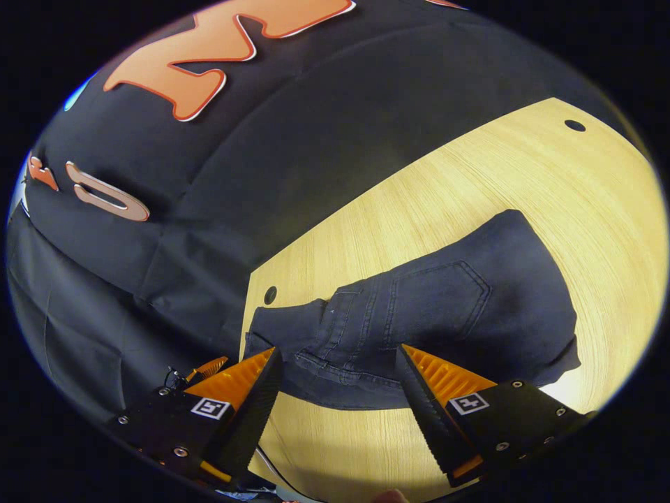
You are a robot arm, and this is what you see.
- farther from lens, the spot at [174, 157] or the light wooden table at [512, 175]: the spot at [174, 157]
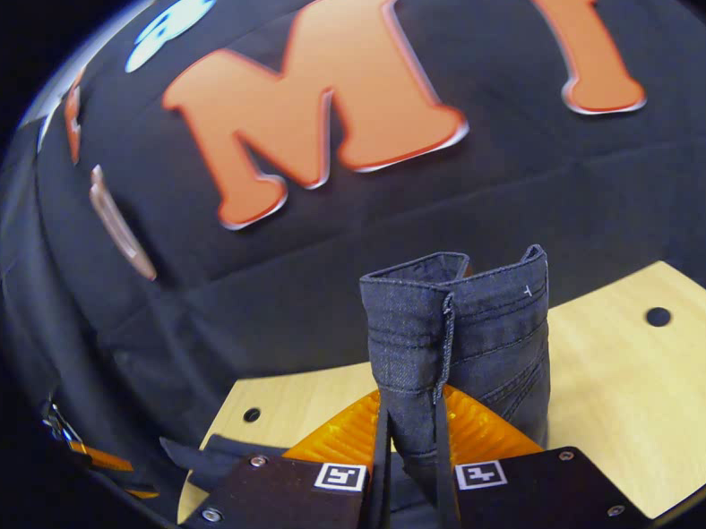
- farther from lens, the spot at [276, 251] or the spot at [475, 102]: the spot at [276, 251]
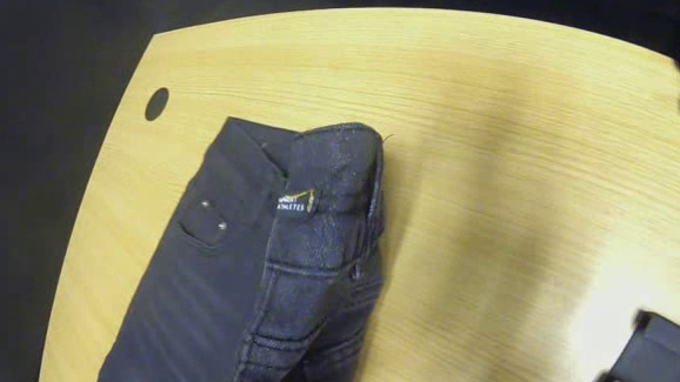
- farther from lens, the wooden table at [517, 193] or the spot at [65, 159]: the spot at [65, 159]
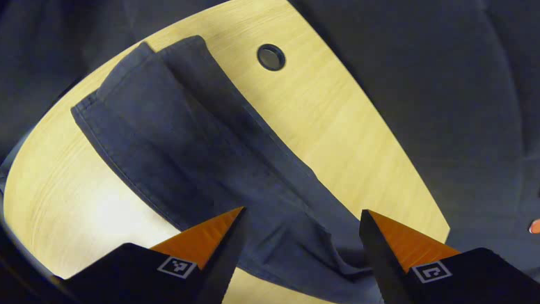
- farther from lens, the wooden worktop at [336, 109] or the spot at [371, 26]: the wooden worktop at [336, 109]
